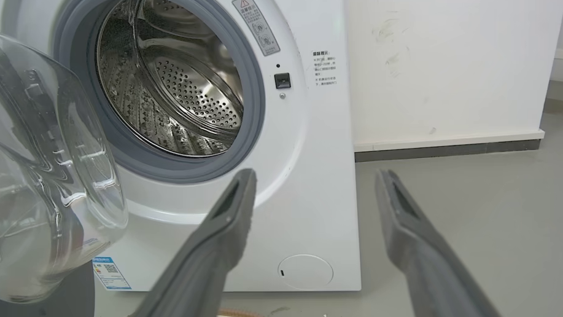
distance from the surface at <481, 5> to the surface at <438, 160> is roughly 51.5 centimeters
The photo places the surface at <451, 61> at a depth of 92.2 centimeters.
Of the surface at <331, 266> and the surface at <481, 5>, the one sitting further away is the surface at <481, 5>.
